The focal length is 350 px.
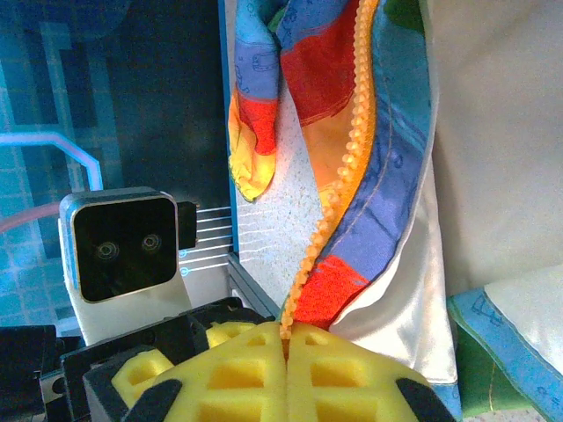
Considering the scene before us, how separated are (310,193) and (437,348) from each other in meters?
0.186

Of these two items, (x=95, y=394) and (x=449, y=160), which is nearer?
(x=95, y=394)

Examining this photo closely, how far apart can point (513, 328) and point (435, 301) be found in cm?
3.7

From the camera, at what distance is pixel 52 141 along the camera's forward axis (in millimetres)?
511

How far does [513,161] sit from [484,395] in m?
0.111

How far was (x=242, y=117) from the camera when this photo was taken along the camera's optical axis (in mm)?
396

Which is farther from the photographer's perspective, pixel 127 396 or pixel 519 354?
pixel 519 354

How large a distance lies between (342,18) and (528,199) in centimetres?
15.1

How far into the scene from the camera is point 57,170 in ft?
1.713

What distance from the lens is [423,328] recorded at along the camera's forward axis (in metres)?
0.170

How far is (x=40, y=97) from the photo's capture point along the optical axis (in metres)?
0.494

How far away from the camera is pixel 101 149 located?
540mm

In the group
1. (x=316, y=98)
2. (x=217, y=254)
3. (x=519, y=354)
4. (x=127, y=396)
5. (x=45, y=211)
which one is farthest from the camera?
(x=217, y=254)

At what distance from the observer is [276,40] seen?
31.5 centimetres

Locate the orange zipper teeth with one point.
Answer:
[347, 167]

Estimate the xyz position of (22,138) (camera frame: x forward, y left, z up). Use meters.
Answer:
(0.495, 0.379, 0.111)

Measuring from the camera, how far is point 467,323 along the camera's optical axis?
0.160 meters

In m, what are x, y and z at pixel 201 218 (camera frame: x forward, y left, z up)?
(0.628, 0.147, -0.007)
